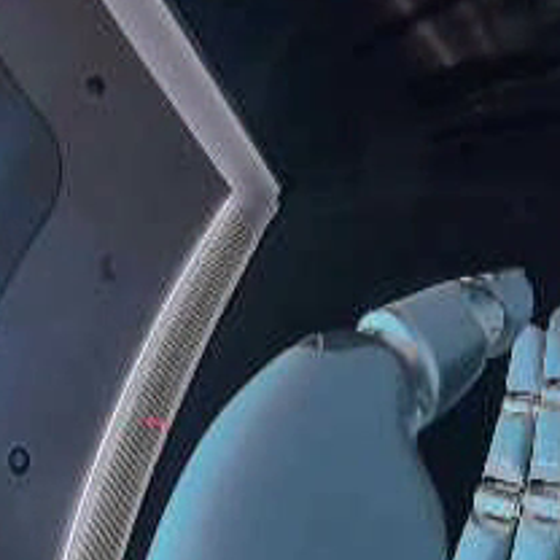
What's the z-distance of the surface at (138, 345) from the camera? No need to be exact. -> 1.6 meters
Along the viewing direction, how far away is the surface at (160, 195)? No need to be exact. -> 1.8 meters
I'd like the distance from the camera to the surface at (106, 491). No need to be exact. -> 1.4 meters
